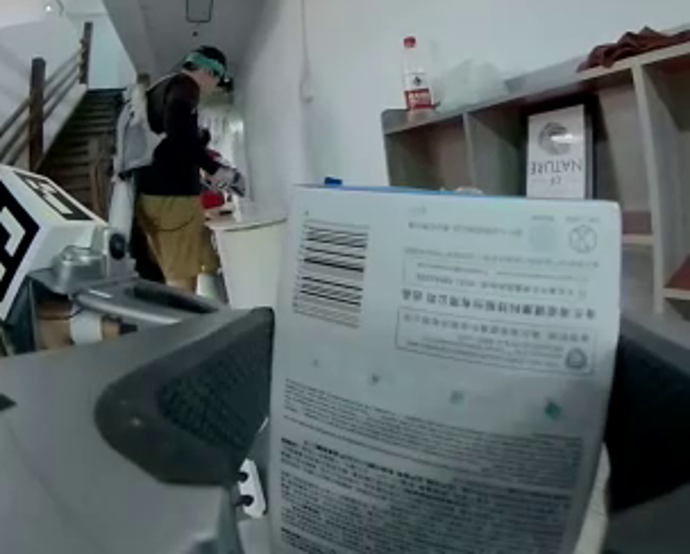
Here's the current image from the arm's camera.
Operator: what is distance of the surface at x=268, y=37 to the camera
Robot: 226.6 centimeters.
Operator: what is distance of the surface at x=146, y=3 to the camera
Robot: 233.6 centimeters.
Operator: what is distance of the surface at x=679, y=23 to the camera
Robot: 22.9 centimeters.
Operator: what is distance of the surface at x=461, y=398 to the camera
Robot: 8.4 centimeters.
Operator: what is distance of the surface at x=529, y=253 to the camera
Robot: 7.2 centimeters.
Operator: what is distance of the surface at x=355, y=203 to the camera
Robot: 8.6 centimeters.
